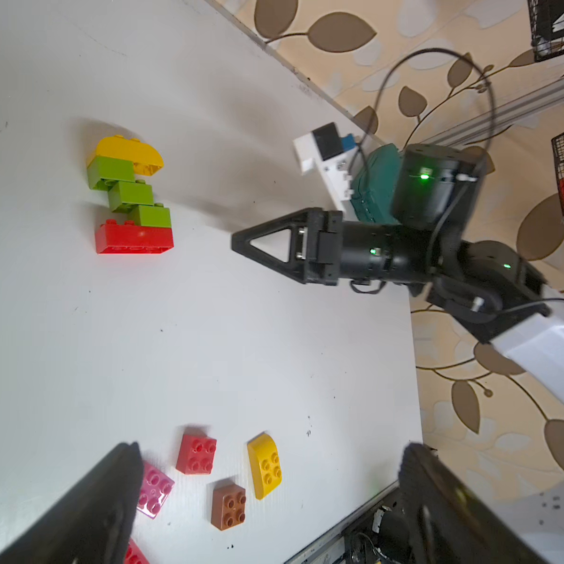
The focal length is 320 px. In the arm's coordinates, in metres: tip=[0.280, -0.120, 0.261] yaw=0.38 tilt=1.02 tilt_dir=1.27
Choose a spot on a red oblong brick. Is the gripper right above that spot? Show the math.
Red oblong brick: pixel (134, 238)
Going straight down, the gripper lands at: (60, 403)
Gap right in the image ≈ 0.032 m
Gap up in the image ≈ 0.137 m
Image right, in the arm's axes = (cos(yaw), sin(yaw)) = (cos(0.38), sin(0.38)) = (0.929, 0.371)
Image up, in the arm's axes = (-sin(yaw), cos(yaw)) = (-0.371, 0.929)
Move = gap right * image right + gap up * image up = 0.032 * (0.929, 0.371) + 0.137 * (-0.371, 0.929) = (-0.021, 0.139) m
New position = tip + move = (0.280, -0.120) + (-0.021, 0.139) = (0.259, 0.019) m
Distance to move = sqrt((-0.021)^2 + 0.139^2) = 0.141 m
Lined up (within 0.02 m)? 0.141 >= 0.02, so no
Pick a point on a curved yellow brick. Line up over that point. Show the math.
Curved yellow brick: pixel (132, 152)
Going straight down, the gripper lands at: (60, 403)
Gap right in the image ≈ 0.020 m
Gap up in the image ≈ 0.217 m
Image right, in the arm's axes = (cos(yaw), sin(yaw)) = (cos(0.38), sin(0.38)) = (0.929, 0.371)
Image up, in the arm's axes = (-sin(yaw), cos(yaw)) = (-0.371, 0.929)
Move = gap right * image right + gap up * image up = 0.020 * (0.929, 0.371) + 0.217 * (-0.371, 0.929) = (-0.062, 0.209) m
New position = tip + move = (0.280, -0.120) + (-0.062, 0.209) = (0.218, 0.089) m
Distance to move = sqrt((-0.062)^2 + 0.209^2) = 0.218 m
Lined up before moving (within 0.02 m)? 0.218 >= 0.02, so no
